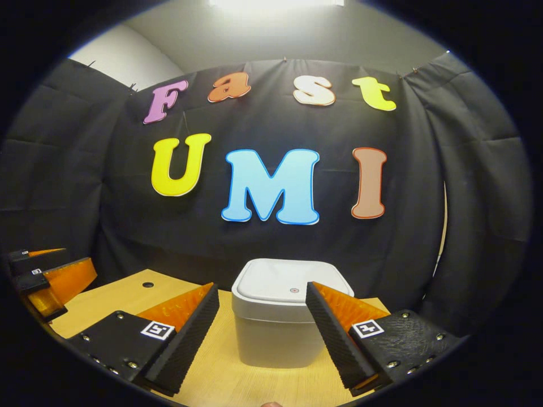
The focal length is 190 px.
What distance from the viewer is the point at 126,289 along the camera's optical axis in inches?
18.28

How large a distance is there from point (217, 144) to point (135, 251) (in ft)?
2.46

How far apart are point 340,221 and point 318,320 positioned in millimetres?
563

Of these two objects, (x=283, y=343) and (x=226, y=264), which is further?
(x=226, y=264)

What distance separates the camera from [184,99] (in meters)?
0.70

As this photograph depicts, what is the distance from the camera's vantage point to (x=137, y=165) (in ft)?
2.29

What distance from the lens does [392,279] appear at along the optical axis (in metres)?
0.59

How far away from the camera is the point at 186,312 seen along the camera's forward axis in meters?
0.08

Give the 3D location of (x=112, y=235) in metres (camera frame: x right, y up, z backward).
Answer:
(-0.845, -0.186, -0.667)

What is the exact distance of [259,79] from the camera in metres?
0.67

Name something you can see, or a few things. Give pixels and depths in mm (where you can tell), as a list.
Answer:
- wooden table (231, 378)
- white desktop garbage bin (276, 325): 214 mm

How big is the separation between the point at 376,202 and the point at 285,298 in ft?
1.88

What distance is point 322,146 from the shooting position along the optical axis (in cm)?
62.0

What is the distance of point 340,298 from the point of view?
11.0 centimetres

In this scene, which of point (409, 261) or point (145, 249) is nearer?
point (409, 261)

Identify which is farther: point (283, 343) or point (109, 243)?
point (109, 243)

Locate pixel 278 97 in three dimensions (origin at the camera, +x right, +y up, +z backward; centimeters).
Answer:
(3.7, 52.1, -65.3)

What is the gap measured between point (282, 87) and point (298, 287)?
0.84 m
